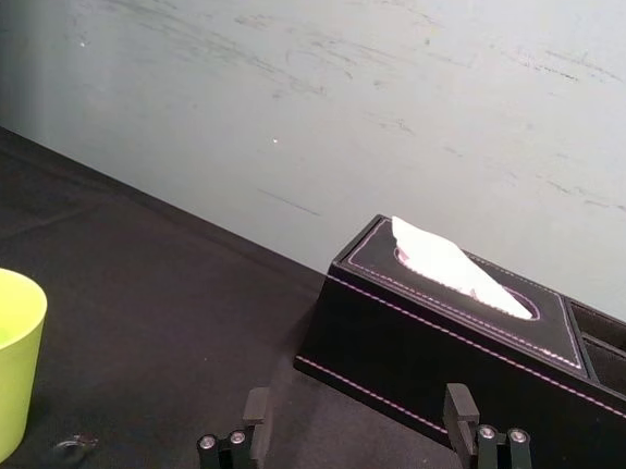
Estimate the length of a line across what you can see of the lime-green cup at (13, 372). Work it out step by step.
True span ~ 8.9 cm
Endpoints: (13, 271), (13, 453)
Span in the image = 453 - 271 = 182 px
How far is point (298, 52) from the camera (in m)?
0.629
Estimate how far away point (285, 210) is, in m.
0.730
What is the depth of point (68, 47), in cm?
75.7
